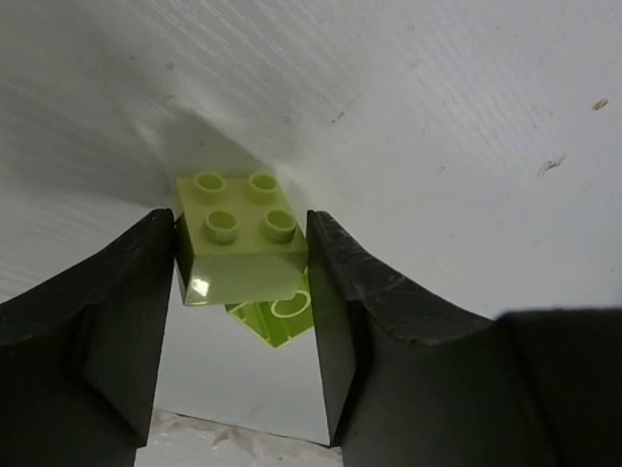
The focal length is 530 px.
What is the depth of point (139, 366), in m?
0.111
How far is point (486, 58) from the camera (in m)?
0.157
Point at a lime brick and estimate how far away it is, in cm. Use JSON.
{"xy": [241, 242], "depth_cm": 13.5}
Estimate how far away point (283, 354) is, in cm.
22.3
